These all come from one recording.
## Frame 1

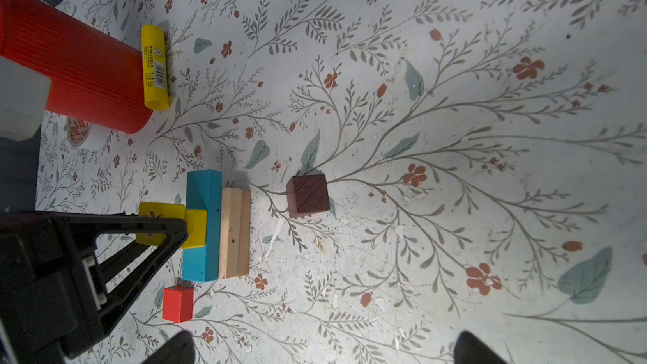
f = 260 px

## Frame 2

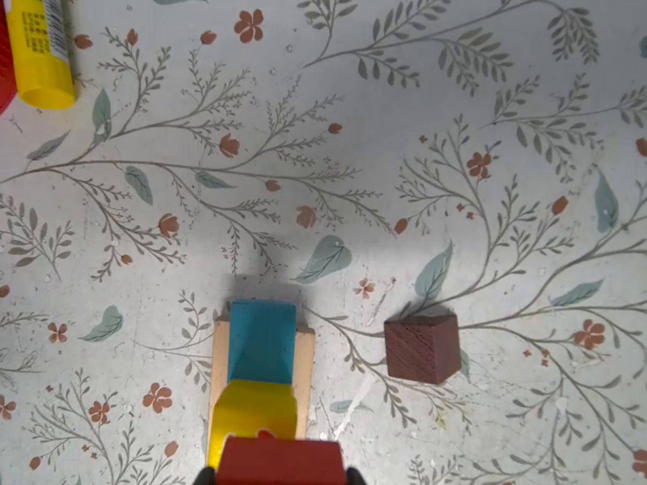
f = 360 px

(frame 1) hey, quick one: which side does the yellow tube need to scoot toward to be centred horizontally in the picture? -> Right
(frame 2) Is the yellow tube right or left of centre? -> Left
